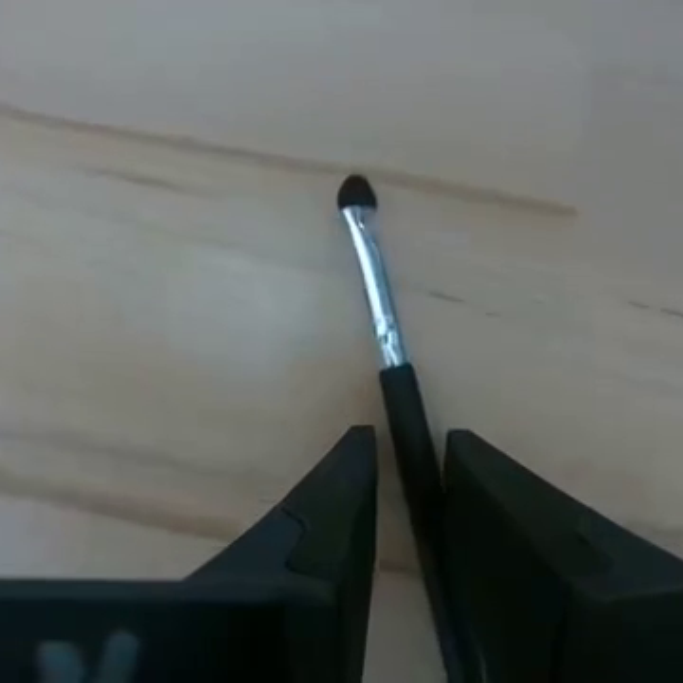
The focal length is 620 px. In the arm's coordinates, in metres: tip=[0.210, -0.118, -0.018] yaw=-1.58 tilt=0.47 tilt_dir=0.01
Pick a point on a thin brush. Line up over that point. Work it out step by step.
Thin brush: pixel (378, 312)
Spot straight below the gripper: (410, 448)
Gap right in the image ≈ -0.006 m
Gap up in the image ≈ 0.024 m
Image right, in the arm's axes = (cos(yaw), sin(yaw)) = (cos(-1.58), sin(-1.58)) = (-0.009, -1.000)
Image up, in the arm's axes = (-sin(yaw), cos(yaw)) = (1.000, -0.009)
Move = gap right × image right + gap up × image up = -0.006 × (-0.009, -1.000) + 0.024 × (1.000, -0.009) = (0.024, 0.006) m
Goal = tip + move = (0.210, -0.118) + (0.024, 0.006) = (0.234, -0.112) m
Distance to move = √(0.024² + 0.006²) = 0.025 m
Already lined up (within 0.02 m)? 0.025 ≥ 0.02, so no
